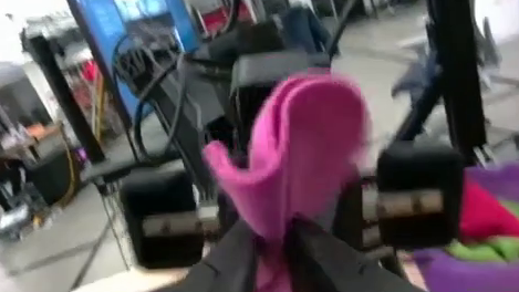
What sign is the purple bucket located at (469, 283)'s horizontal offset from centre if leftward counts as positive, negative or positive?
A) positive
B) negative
B
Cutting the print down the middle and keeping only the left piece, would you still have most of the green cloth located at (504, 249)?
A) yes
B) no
B
